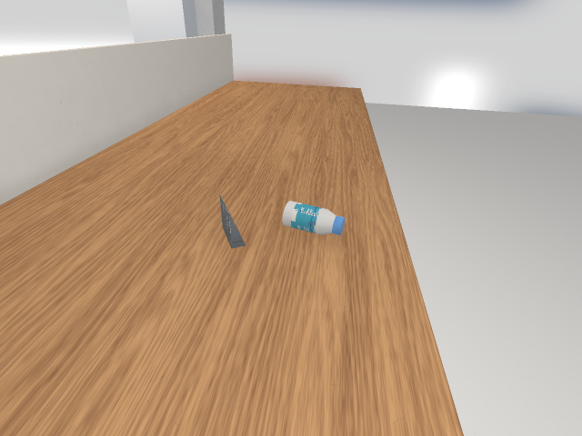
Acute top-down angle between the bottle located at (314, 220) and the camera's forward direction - 69°
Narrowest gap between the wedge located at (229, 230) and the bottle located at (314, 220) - 7.1 cm
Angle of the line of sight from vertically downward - 59°
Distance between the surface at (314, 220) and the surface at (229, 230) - 13.3 cm
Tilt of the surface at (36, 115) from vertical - 0°
